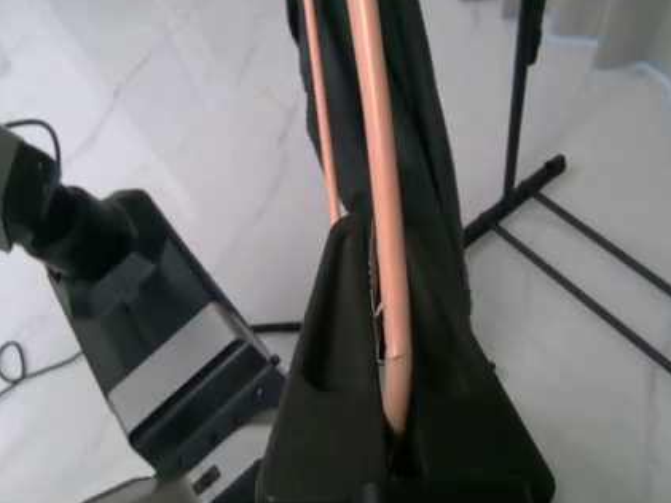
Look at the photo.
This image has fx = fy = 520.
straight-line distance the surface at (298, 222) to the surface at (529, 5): 2.6ft
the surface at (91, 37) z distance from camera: 7.0ft
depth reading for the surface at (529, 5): 2.7ft
